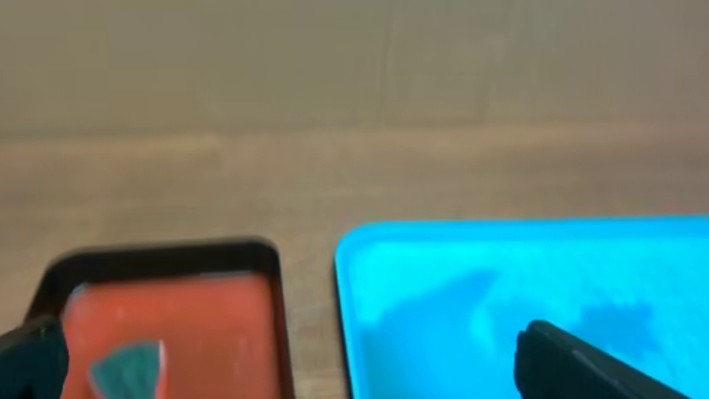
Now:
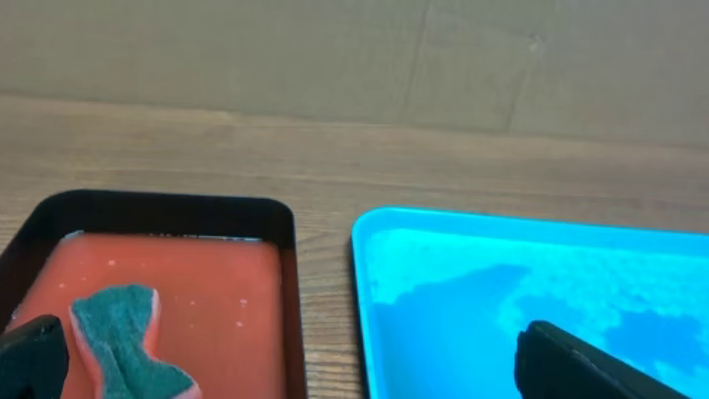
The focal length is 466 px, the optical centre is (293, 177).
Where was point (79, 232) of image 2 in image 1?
[85, 284]
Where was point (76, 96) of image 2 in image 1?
[62, 133]
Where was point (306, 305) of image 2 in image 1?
[298, 333]
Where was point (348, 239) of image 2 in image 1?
[331, 261]
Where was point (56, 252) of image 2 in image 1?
[67, 310]
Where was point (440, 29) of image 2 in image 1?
[405, 33]
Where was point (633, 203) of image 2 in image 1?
[598, 187]
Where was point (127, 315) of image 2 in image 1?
[139, 375]
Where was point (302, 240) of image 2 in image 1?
[289, 269]
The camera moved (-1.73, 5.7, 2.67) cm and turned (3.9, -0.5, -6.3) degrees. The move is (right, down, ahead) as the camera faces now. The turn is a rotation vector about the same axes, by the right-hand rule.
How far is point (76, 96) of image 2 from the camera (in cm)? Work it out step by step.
Same point in image 1: (62, 133)
Lens distortion: small
Without the rotation = (62, 133) rotated by (-3.9, 0.5, 6.3) degrees = (73, 140)
Disparity in y = 140 - 96 = 44 px
Pixels from centre = 140 - 177 = -37 px
Depth = (focal length × move down - pixels from centre × move ahead) / disparity = (466 × 5.7 - (-37) × 2.67) / 44 = (2656.2 - (-98.79)) / 44 = 2754.99 / 44 = 62.6 cm
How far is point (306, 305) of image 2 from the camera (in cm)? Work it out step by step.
Same point in image 1: (298, 333)
Lens distortion: small
Without the rotation = (298, 333) rotated by (-3.9, 0.5, 6.3) degrees = (283, 369)
Disparity in y = 369 - 305 = 64 px
Pixels from centre = 369 - 177 = 192 px
Depth = (focal length × move down - pixels from centre × move ahead) / disparity = (466 × 5.7 - 192 × 2.67) / 64 = (2656.2 - 512.64) / 64 = 2143.56 / 64 = 33.5 cm
